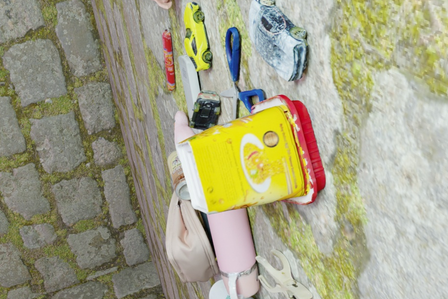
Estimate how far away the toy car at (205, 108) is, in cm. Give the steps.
Opposite edges: (203, 90), (203, 130)
Real span across the view: about 6.5 cm
Apparent span = 130 - 90 = 40 px
Focal length: about 450 px
Distance = focal length * real span / apparent span = 450 * 6.5 / 40 = 73.1 cm
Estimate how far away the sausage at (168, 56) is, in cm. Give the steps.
Opposite edges: (166, 29), (172, 91)
Real span across the view: about 13.1 cm
Apparent span = sqrt((172 - 166)^2 + (91 - 29)^2) = 62 px
Distance = focal length * real span / apparent span = 450 * 13.1 / 62 = 95.1 cm
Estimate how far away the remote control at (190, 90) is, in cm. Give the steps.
Opposite edges: (180, 55), (191, 118)
Real span across the view: about 11.6 cm
Apparent span = sqrt((191 - 180)^2 + (118 - 55)^2) = 64 px
Distance = focal length * real span / apparent span = 450 * 11.6 / 64 = 81.6 cm
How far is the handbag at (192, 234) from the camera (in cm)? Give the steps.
Opposite edges: (172, 194), (207, 281)
Real span across the view: about 21.8 cm
Apparent span = sqrt((207 - 172)^2 + (281 - 194)^2) = 94 px
Distance = focal length * real span / apparent span = 450 * 21.8 / 94 = 104.4 cm
